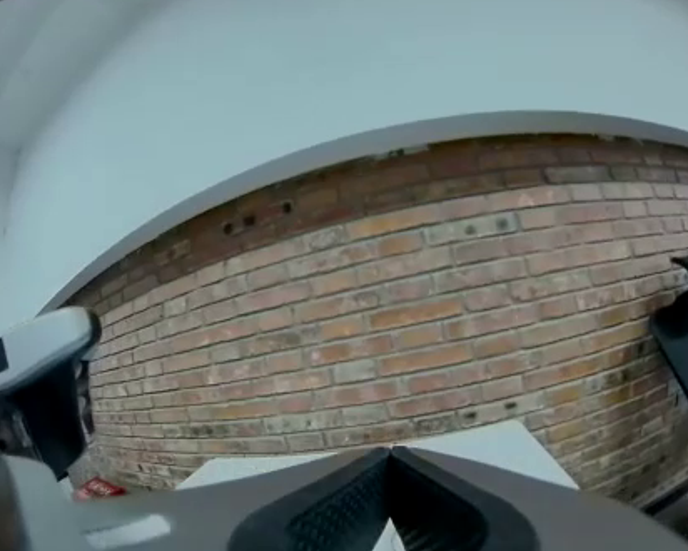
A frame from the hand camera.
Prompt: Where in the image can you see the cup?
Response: No cup in view.

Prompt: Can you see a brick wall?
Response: Yes.

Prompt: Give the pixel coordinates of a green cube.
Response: Not in frame.

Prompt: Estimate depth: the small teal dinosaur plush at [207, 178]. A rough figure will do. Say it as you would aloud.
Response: Not in the image.

